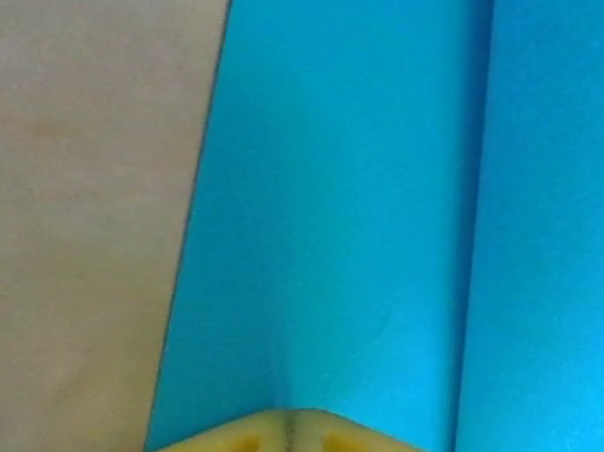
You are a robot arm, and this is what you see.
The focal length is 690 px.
Prompt: what is distance of the surface at x=236, y=116 to the camera
I need it in centimetres. Roughly is fine. Number only.
Response: 7

Prompt: Straight-line distance, the surface at x=603, y=451 to the surface at x=471, y=141 in centimetres? Roughly is fine. Number only.
Response: 5

Prompt: dist the surface at x=500, y=148 to the surface at x=138, y=185 in centimetres? Roughly is fine. Number only.
Response: 5

Prompt: Could you work out the distance between the surface at x=236, y=116 and the surface at x=573, y=78 in centimetres? Roughly is fine. Number only.
Response: 5

Prompt: Depth reading at the surface at x=603, y=451 in centimetres? Roughly is fine. Number only.
Response: 11

